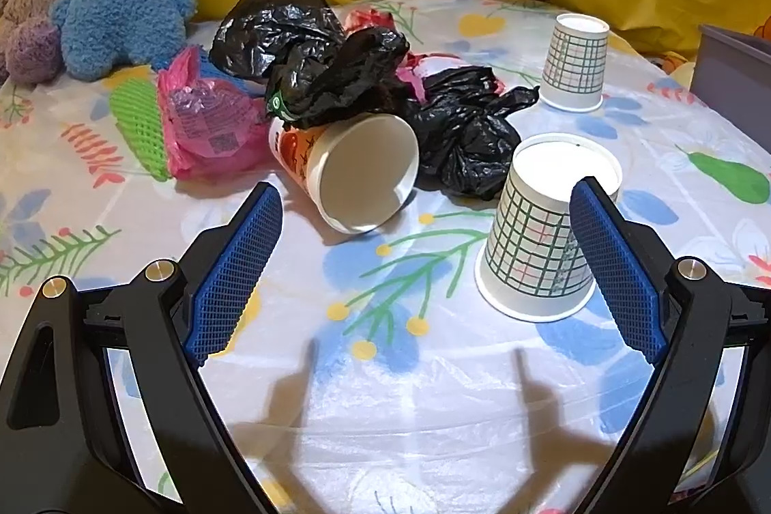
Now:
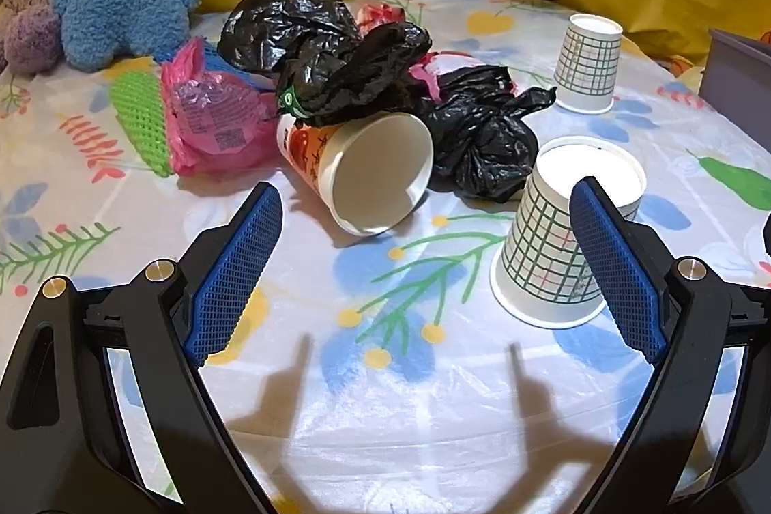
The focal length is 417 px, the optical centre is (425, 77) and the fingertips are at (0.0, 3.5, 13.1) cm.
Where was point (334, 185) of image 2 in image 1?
[321, 185]
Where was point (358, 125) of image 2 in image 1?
[343, 127]
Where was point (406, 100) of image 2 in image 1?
[387, 101]
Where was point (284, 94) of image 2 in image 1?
[272, 98]
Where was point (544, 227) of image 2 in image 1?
[521, 222]
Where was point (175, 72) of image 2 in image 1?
[170, 80]
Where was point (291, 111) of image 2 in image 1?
[279, 115]
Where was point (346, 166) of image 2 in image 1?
[331, 166]
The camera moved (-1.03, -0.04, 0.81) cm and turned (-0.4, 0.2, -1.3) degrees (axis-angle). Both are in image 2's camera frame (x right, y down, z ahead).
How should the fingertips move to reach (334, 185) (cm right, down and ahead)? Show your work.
Match in image 1: (321, 185)
Lens distortion: small
Without the rotation = (321, 185) rotated by (0.4, -0.2, 1.3) degrees = (317, 180)
Disparity in x = 317 − 334 = -17 px
Pixels from centre = 317 − 425 = -108 px
Depth = (focal length × move right − pixels from centre × move ahead) ÷ disparity = (417 × (-1.03) − (-108) × 0.81) ÷ (-17) = (-429.51 − (-87.48)) ÷ (-17) = -342.03 ÷ (-17) = 20.1 cm
Right of the camera ≈ -4.6 cm
Down from the camera ≈ 5.4 cm
Offset = (right, down, depth) − fingertips = (-4.6, 5.4, 20.1) − (0.0, 3.5, 13.1) = (-4.6, 1.9, 7.0) cm
Would the fingertips close on that exact spot? no
